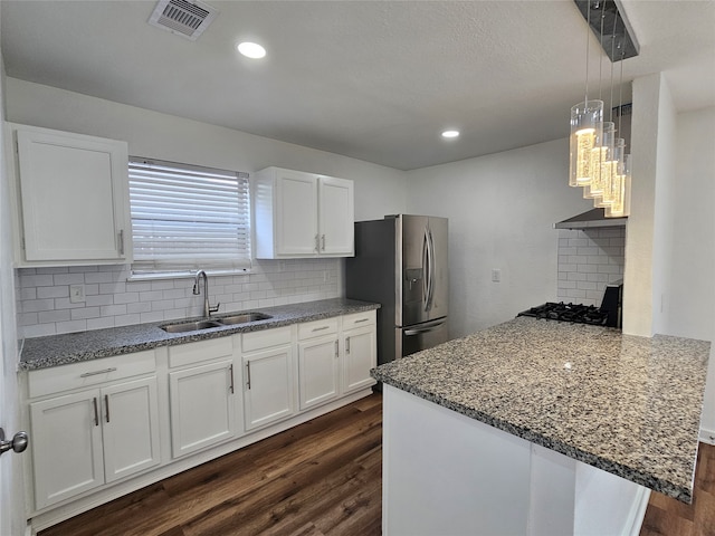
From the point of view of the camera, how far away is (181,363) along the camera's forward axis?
2203 mm

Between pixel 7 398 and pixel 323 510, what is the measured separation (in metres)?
1.53

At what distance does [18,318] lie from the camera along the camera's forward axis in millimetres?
1950

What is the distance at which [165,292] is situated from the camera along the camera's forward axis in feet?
8.63

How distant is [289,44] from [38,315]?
2.13 meters

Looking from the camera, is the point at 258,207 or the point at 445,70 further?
the point at 258,207

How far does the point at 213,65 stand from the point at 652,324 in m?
2.85

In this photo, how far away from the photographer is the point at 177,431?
2203 millimetres

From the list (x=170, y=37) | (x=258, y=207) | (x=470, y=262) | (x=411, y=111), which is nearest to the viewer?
(x=170, y=37)

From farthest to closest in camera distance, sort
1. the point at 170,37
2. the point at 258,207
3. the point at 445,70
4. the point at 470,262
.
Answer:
1. the point at 470,262
2. the point at 258,207
3. the point at 445,70
4. the point at 170,37

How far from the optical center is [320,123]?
9.13ft

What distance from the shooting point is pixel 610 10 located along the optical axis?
1424 mm

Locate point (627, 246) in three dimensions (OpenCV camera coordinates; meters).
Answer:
(1.57, -0.13, 2.06)

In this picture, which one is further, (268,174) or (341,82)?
(268,174)

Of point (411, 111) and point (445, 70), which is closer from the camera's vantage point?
point (445, 70)

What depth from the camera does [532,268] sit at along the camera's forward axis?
3451 millimetres

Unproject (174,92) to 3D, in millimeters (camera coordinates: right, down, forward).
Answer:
(-1138, -1096, 2205)

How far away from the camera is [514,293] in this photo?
141 inches

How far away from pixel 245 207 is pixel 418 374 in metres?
2.26

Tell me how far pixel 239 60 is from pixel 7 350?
5.26 ft

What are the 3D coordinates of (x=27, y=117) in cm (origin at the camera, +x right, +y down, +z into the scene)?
(-194, -88, 208)

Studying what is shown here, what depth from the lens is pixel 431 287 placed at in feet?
11.6

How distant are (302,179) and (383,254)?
1015mm
